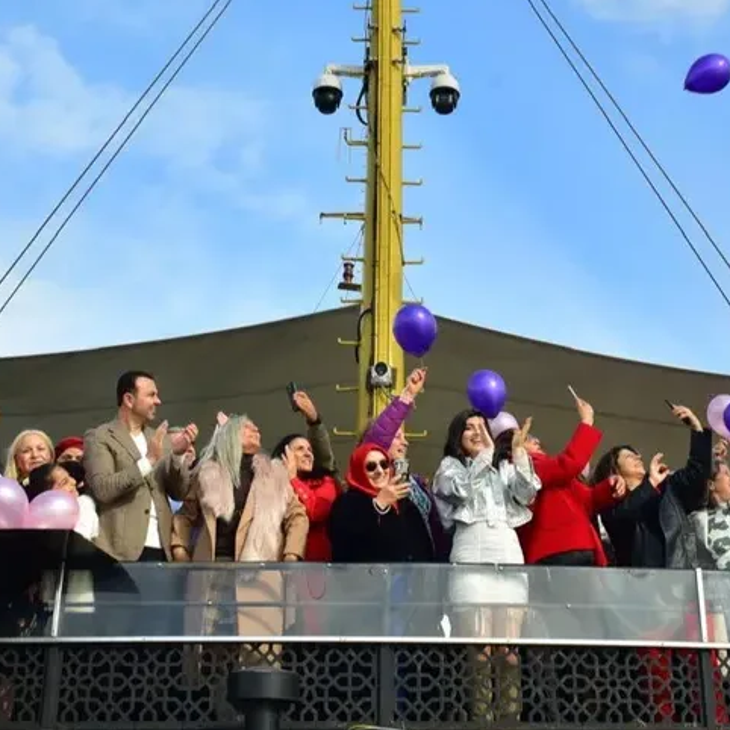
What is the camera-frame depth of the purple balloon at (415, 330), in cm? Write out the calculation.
Opposite edges: (415, 302), (415, 357)
Real size across the view: about 36.0 cm
Size in the image = 357 - 302 = 55 px
Focal length: about 1400 px
Depth = focal length * real size / size in the image = 1400 * 36.0 / 55 = 916.4 cm
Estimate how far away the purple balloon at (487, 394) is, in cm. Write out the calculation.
Opposite edges: (488, 369), (488, 418)
Real size across the view: about 31.1 cm
Size in the image = 418 - 369 = 49 px
Depth = focal length * real size / size in the image = 1400 * 31.1 / 49 = 888.6 cm
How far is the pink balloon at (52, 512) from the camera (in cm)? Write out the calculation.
Opposite edges: (27, 511), (79, 511)
Real size across the view: about 23.0 cm
Size in the image = 79 - 27 = 52 px
Depth = focal length * real size / size in the image = 1400 * 23.0 / 52 = 619.2 cm
